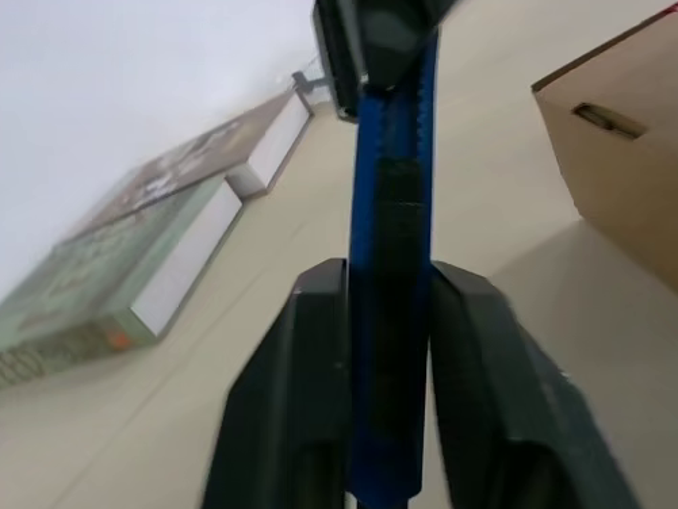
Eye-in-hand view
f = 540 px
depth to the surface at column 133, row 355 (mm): 343
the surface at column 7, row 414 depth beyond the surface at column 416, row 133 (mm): 279
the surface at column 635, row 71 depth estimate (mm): 155
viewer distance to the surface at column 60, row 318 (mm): 383
